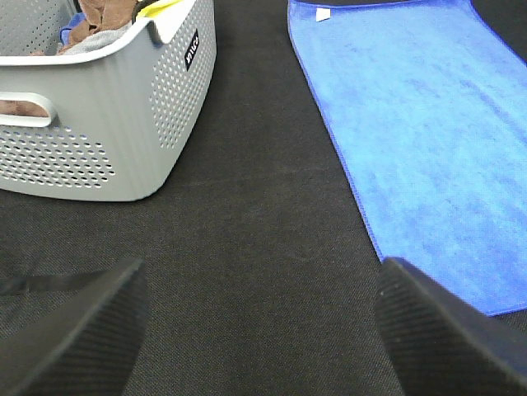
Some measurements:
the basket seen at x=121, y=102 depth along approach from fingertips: 0.245 m.
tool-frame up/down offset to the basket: Up: 0.011 m.
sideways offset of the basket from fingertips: Left: 0.115 m.
